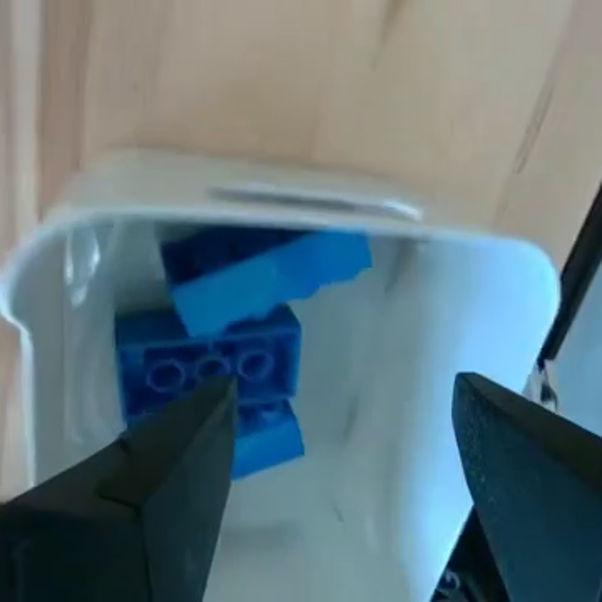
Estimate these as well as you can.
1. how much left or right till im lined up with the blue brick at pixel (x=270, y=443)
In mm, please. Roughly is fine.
left 25
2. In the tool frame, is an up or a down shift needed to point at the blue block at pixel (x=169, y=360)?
down
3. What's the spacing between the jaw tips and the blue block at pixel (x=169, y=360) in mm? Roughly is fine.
95
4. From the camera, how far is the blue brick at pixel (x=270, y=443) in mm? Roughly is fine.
224
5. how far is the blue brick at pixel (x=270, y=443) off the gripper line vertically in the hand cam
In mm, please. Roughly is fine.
down 75
